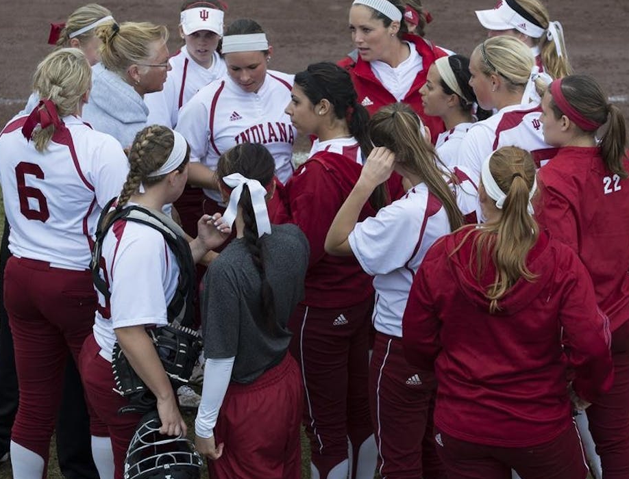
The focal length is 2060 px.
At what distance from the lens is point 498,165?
6.26 metres

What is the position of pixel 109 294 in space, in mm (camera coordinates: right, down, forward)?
(-691, 186, 6937)

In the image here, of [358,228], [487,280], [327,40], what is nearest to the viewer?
[487,280]

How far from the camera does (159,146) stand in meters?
6.83

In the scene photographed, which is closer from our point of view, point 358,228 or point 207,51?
point 358,228

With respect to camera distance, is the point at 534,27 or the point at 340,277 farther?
the point at 534,27

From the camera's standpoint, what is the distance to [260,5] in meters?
26.4

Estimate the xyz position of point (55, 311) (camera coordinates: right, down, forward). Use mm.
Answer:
(-987, 273, 7858)

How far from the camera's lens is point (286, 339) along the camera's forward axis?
6.91 metres

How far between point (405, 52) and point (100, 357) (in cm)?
385

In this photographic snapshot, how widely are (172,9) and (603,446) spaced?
60.3ft

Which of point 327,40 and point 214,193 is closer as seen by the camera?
point 214,193

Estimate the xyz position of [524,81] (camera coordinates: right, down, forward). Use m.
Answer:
(0.85, -0.64, 8.34)

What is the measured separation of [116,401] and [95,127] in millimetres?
1848

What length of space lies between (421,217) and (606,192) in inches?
27.1

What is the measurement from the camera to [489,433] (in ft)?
20.6

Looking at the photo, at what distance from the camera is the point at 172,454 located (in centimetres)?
671

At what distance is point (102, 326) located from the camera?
23.6 feet

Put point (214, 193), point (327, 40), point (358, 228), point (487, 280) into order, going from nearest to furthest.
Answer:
point (487, 280) → point (358, 228) → point (214, 193) → point (327, 40)

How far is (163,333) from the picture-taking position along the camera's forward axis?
676 centimetres

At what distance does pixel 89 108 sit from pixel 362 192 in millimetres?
1780

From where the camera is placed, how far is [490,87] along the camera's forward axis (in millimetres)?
8359

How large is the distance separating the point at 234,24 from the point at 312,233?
6.28 ft
